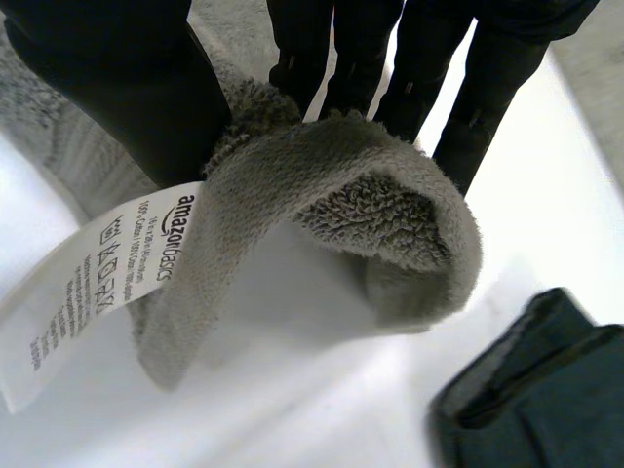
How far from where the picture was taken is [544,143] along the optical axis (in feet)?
1.548

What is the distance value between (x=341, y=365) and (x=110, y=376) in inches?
5.20

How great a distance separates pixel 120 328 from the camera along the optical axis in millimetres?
186

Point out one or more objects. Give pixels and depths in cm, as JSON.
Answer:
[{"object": "dark garment", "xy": [526, 400], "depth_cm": 25.2}]

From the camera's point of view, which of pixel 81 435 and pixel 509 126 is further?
pixel 509 126

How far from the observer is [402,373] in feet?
0.871

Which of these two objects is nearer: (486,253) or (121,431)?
(121,431)

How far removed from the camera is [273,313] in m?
0.229

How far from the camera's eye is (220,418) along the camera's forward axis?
0.199 m

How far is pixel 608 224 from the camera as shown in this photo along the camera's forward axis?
505mm

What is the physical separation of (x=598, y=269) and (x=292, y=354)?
41.9 centimetres

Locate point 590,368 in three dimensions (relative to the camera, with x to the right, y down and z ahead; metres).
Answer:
(0.202, 0.098, 0.272)

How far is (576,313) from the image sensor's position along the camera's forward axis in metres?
0.323

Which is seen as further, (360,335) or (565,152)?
(565,152)

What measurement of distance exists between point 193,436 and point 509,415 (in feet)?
0.638

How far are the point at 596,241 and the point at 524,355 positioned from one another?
0.260 meters

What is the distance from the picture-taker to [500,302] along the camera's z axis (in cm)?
33.9

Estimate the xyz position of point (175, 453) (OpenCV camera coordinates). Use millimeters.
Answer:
(-64, 108, 185)
